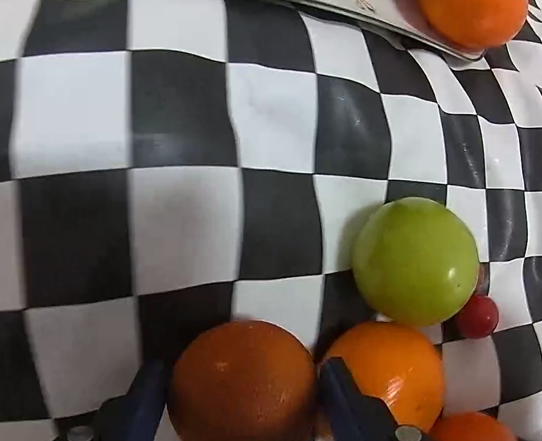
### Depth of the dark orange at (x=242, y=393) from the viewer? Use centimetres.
9.5 cm

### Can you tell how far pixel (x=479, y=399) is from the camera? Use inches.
6.0 in

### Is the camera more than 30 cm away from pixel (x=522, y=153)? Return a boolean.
False

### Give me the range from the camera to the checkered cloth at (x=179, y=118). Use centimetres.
11.4 cm

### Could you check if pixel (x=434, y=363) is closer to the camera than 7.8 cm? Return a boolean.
False

